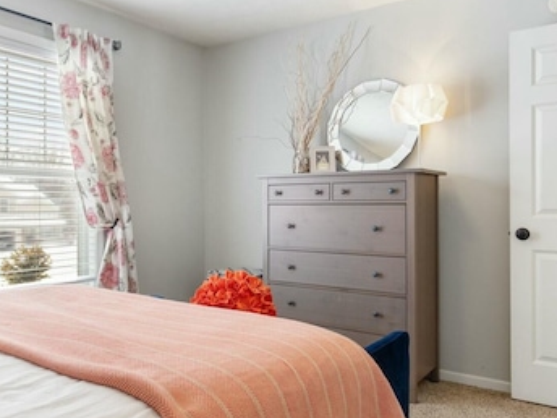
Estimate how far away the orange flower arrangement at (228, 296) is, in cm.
238.3
